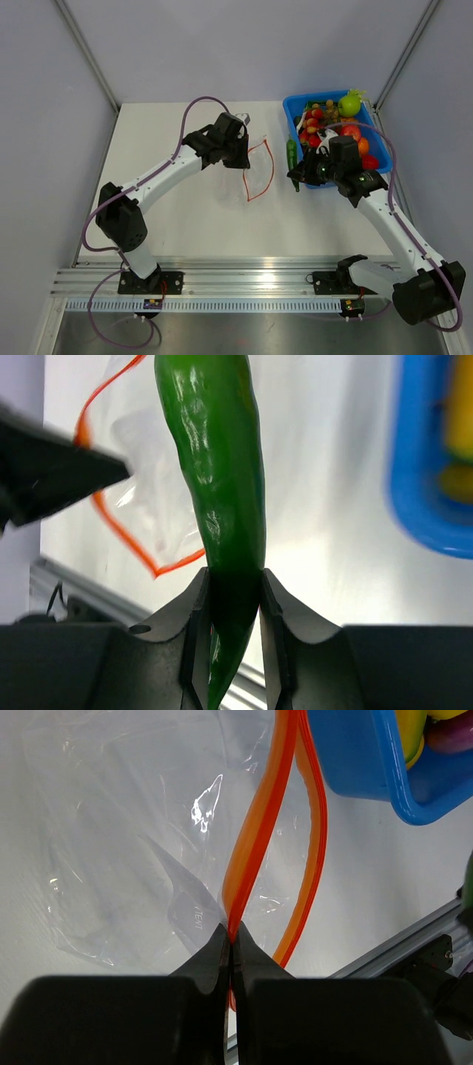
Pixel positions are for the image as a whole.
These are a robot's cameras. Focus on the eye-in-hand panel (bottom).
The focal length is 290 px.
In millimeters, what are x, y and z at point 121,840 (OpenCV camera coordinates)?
(-113, -48, 277)

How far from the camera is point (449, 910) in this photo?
501mm

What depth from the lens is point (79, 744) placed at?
0.247 m

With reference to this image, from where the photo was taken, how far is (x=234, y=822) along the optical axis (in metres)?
0.315

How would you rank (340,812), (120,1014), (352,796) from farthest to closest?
1. (340,812)
2. (352,796)
3. (120,1014)

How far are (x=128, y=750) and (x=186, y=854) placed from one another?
110mm

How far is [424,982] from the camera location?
445 millimetres

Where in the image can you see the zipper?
(259, 821)

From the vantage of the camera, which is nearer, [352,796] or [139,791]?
[139,791]

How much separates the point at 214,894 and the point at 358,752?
19.9 cm

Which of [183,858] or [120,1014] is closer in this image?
[120,1014]

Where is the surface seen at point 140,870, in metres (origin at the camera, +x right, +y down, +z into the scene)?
(-0.098, -0.019, 0.290)

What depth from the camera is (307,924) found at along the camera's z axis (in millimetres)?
385

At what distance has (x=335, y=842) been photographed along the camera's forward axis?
14.65 inches

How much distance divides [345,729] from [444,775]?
122mm

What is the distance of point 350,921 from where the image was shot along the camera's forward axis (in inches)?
16.30

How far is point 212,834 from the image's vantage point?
309 mm

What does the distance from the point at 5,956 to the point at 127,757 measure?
21.3cm
